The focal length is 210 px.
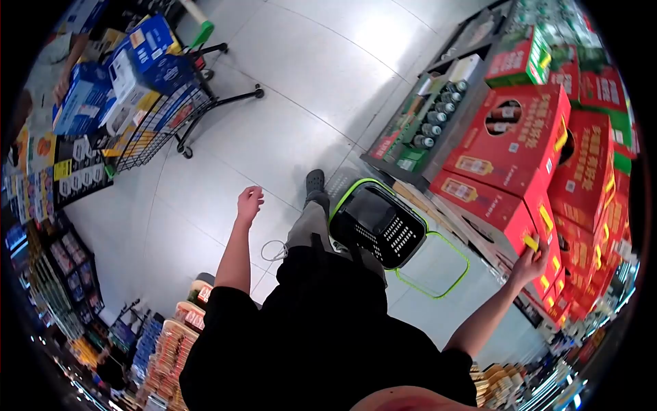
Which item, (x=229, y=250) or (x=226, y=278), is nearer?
(x=226, y=278)

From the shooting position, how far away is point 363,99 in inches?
50.72

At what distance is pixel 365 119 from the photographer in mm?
1326

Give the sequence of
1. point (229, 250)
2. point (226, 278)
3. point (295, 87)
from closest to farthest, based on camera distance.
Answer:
point (226, 278), point (229, 250), point (295, 87)

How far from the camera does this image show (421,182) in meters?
0.58

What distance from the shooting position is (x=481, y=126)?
46.5 cm

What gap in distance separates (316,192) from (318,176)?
0.13m

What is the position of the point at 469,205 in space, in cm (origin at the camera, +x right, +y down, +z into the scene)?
(32.6, 0.0, 39.6)

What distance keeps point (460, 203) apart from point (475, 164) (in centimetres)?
11.7

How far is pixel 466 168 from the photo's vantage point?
45.7 cm

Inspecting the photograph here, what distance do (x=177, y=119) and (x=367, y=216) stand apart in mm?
1335

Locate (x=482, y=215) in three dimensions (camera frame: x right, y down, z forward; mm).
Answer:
(325, 21, 346)

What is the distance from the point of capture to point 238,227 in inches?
20.74

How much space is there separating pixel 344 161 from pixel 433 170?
875mm

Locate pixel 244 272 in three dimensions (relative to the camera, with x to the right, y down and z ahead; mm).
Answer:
(-193, 160, 461)

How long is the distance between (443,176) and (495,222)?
0.26 meters

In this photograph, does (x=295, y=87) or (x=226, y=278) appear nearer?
(x=226, y=278)

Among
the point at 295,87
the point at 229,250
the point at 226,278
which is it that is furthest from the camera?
the point at 295,87

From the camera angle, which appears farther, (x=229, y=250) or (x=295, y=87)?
(x=295, y=87)

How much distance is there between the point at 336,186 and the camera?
145.2 cm

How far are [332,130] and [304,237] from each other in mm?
864

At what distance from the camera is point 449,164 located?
0.54 metres

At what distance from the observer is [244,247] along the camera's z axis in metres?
0.51
